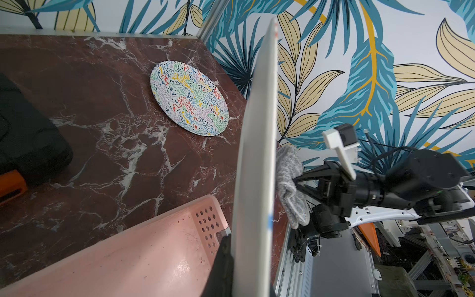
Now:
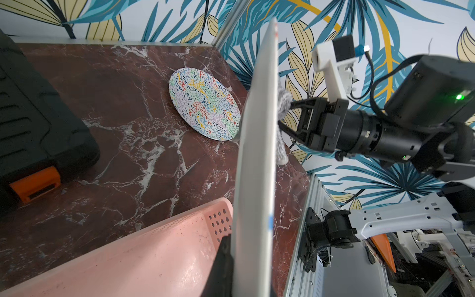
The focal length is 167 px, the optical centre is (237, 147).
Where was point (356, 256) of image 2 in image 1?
[343, 244]
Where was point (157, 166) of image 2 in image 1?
[139, 165]
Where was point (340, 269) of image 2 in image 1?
[329, 257]
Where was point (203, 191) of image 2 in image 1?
[189, 188]
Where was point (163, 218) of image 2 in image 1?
[147, 218]
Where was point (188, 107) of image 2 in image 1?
[172, 102]
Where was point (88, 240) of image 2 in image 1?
[63, 246]
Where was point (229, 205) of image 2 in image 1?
[215, 202]
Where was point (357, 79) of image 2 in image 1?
[343, 71]
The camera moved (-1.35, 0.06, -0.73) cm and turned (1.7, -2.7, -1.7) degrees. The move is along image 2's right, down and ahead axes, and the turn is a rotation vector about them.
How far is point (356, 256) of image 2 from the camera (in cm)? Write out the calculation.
Match in image 1: (343, 244)
Lens distortion: small, but non-square pixels can throw off triangulation
Estimated depth ≈ 70.0 cm
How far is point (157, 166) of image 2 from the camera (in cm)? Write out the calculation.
Match in image 1: (139, 165)
Lens distortion: small
Without the rotation = (139, 165) rotated by (-1.7, 2.7, 1.7) degrees = (148, 167)
Disparity in x = 148 − 157 = -9 px, too small to triangulate
Estimated depth ≈ 34.5 cm
